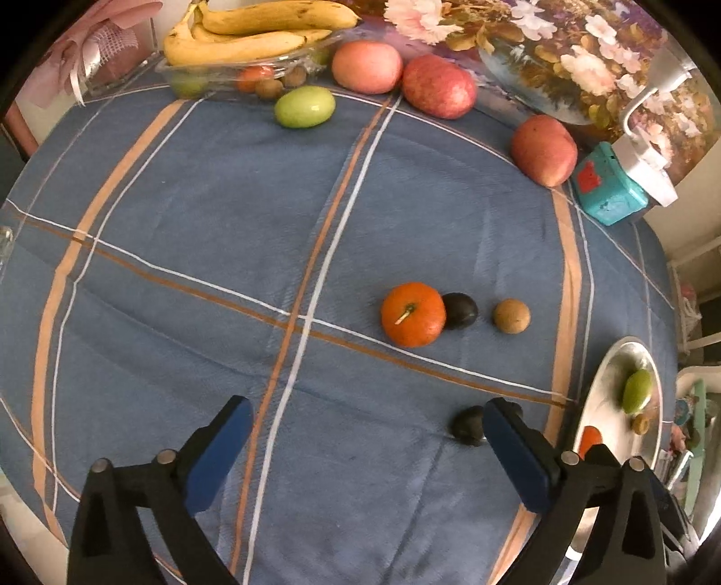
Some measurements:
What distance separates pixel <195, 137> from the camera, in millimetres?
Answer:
Approximately 174 millimetres.
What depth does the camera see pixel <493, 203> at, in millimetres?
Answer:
Somewhere near 202 millimetres.
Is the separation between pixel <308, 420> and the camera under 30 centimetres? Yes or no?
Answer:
Yes
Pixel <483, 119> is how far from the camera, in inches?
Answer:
About 9.7 inches.
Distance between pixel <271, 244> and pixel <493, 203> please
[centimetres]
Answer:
About 17.8 centimetres apart.
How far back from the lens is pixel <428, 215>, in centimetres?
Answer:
Estimated at 18.8 centimetres.
